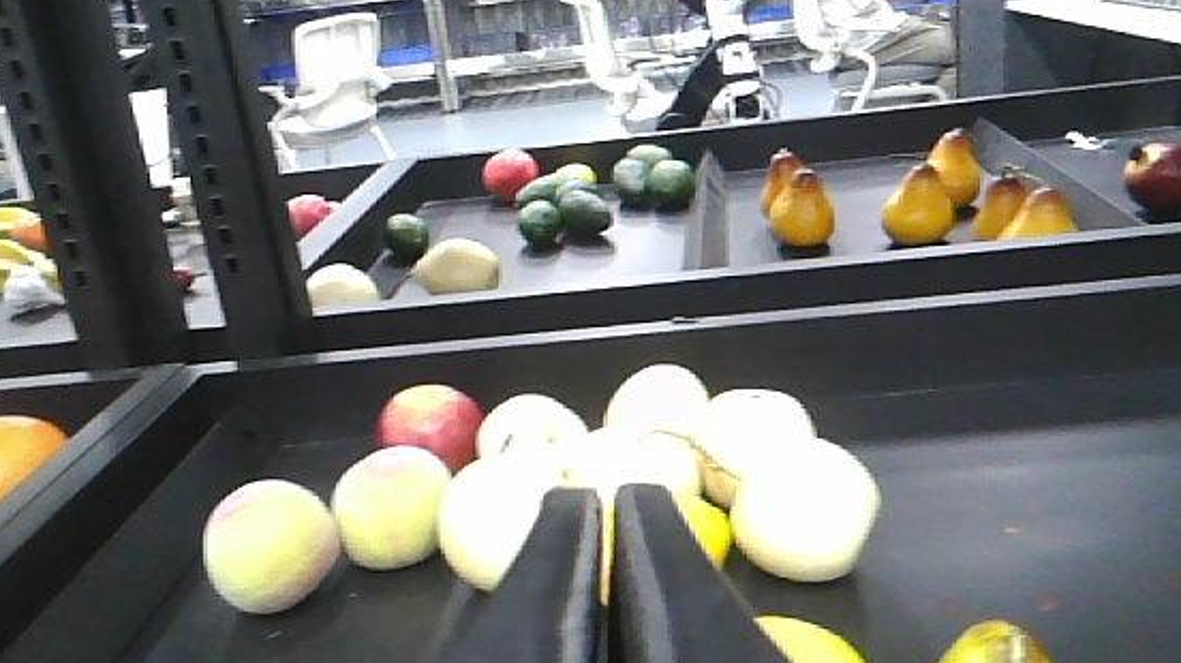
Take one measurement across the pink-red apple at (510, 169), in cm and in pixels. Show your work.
True size ≈ 7.9 cm
Opposite edges: (488, 191), (527, 154)
Apparent size = sqrt((527 - 488)^2 + (191 - 154)^2) = 54 px
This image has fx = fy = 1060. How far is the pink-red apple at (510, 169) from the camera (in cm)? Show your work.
Distance = focal length * true size / apparent size = 1060 * 7.9 / 54 = 155.1 cm
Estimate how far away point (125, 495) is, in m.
0.733
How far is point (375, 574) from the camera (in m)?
0.678
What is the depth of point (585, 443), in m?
0.672
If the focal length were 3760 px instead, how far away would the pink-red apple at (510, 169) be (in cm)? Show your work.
Distance = focal length * true size / apparent size = 3760 * 7.9 / 54 = 550.1 cm
